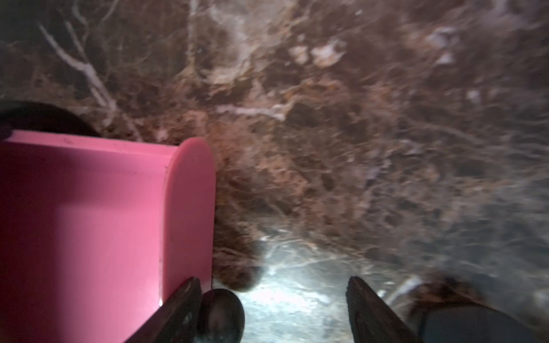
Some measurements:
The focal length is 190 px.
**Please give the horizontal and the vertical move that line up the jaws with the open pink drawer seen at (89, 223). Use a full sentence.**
To point right at the open pink drawer seen at (89, 223), I need to shift 118 mm to the left and 8 mm up.

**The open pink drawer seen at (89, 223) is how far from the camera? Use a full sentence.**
The z-distance from the camera to the open pink drawer seen at (89, 223) is 123 mm.

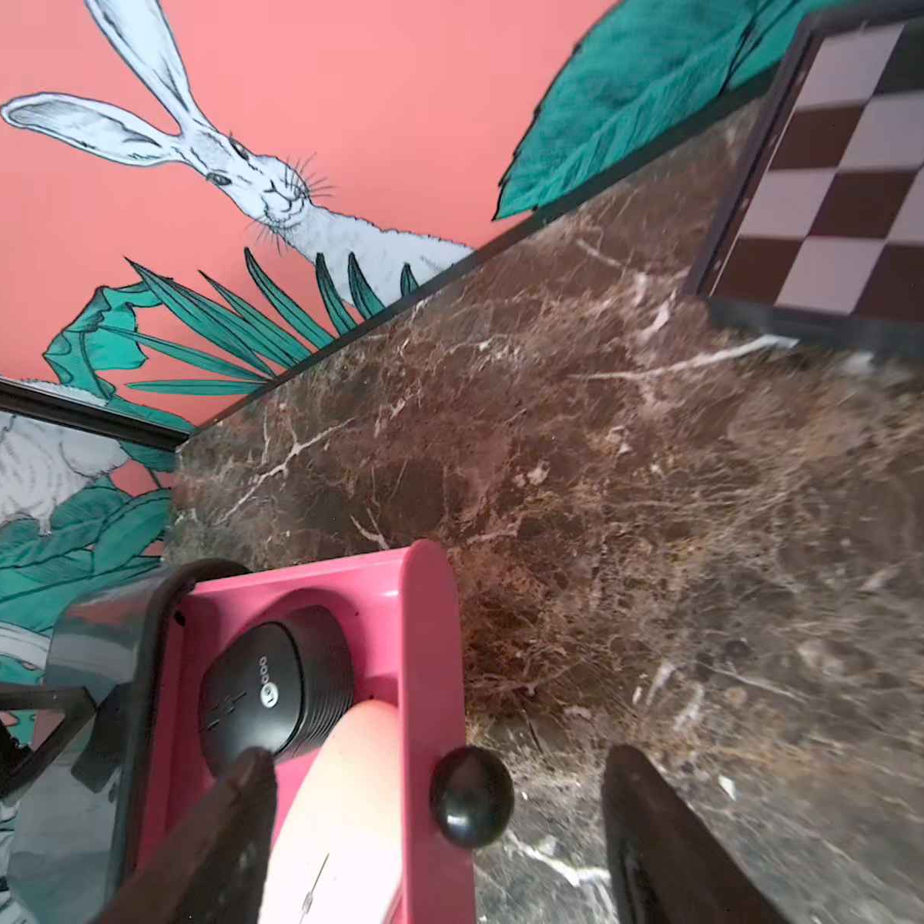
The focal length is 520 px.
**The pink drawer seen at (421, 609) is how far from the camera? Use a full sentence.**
The z-distance from the camera to the pink drawer seen at (421, 609) is 203 mm.

